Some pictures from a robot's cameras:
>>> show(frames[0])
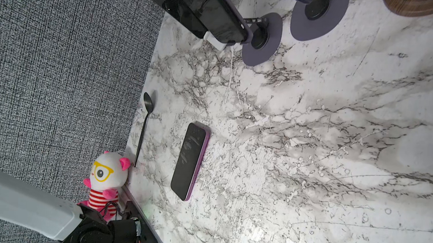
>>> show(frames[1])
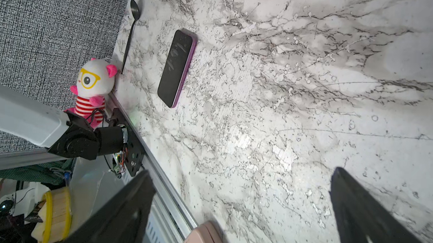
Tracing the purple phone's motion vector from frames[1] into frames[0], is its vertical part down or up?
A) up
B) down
B
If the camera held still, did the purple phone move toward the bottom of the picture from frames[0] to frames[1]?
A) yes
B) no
B
